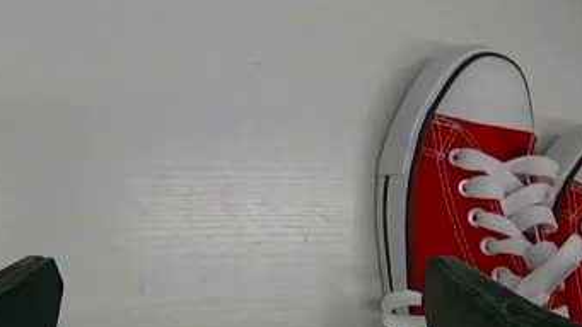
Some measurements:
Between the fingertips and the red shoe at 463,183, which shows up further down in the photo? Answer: The fingertips
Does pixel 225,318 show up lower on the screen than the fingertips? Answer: Yes
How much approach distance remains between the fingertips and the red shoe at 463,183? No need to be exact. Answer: Approx. 14 centimetres
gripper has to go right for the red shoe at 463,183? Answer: Yes
